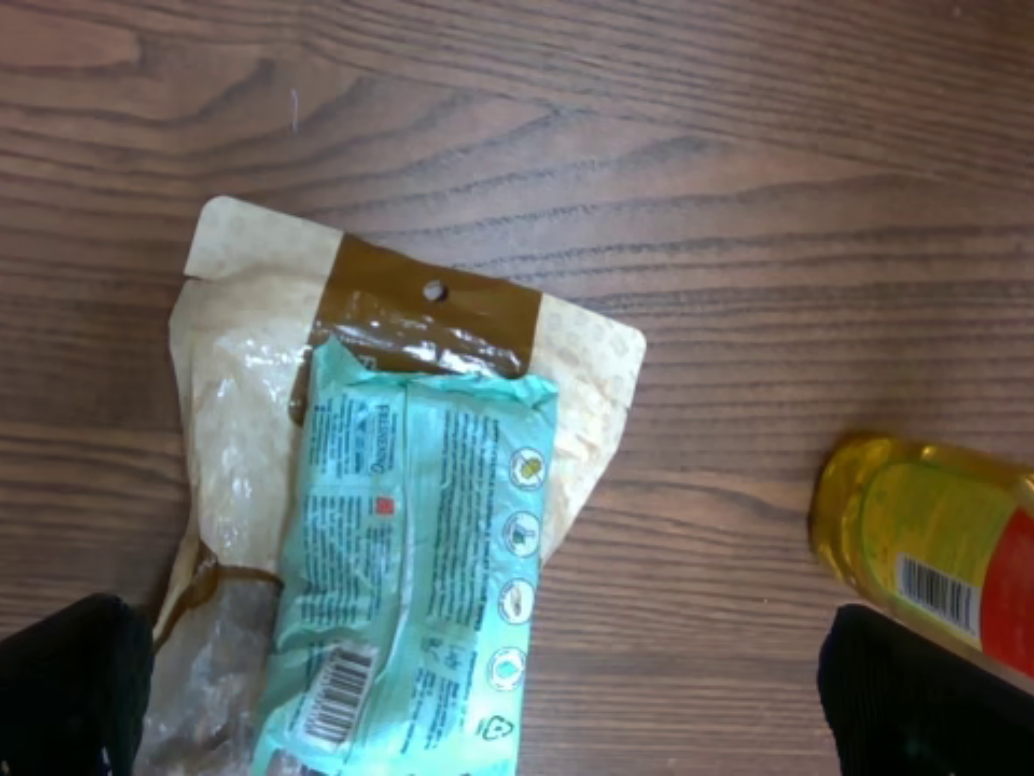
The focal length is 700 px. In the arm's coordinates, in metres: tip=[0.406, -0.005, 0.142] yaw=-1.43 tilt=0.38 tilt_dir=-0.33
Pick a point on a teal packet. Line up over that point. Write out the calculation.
Teal packet: at (423, 464)
Spot straight below the gripper: (406, 462)
Error right in the image ~ 0.004 m
Error up in the image ~ -0.001 m
Image right, in the arm's axes = (cos(yaw), sin(yaw)) = (cos(-1.43), sin(-1.43)) = (0.140, -0.990)
Image up, in the arm's axes = (-sin(yaw), cos(yaw)) = (0.990, 0.140)
Move = error right * image right + error up * image up = 0.004 * (0.140, -0.990) + (-0.001) * (0.990, 0.140) = (0.000, -0.004) m
Target = tip + move = (0.406, -0.005) + (0.000, -0.004) = (0.406, -0.009) m
Length of the move = sqrt(0.000**2 + (-0.004)**2) = 0.004 m
Lined up already (within 0.02 m)? 0.004 < 0.02, so yes
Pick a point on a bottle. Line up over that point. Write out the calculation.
Bottle: at (1002, 567)
Spot straight below the gripper: (406, 462)
Error right in the image ~ 0.176 m
Error up in the image ~ -0.033 m
Image right, in the arm's axes = (cos(yaw), sin(yaw)) = (cos(-1.43), sin(-1.43)) = (0.140, -0.990)
Image up, in the arm's axes = (-sin(yaw), cos(yaw)) = (0.990, 0.140)
Move = error right * image right + error up * image up = 0.176 * (0.140, -0.990) + (-0.033) * (0.990, 0.140) = (-0.008, -0.179) m
Target = tip + move = (0.406, -0.005) + (-0.008, -0.179) = (0.398, -0.184) m
Length of the move = sqrt((-0.008)**2 + (-0.179)**2) = 0.179 m
Lined up already (within 0.02 m)? 0.179 >= 0.02, so no
